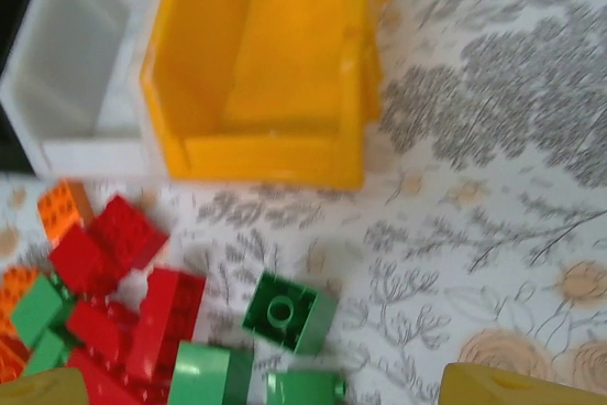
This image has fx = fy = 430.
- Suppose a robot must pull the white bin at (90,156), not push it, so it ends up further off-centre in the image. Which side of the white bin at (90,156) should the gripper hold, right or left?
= left
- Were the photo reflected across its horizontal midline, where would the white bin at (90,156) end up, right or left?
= left
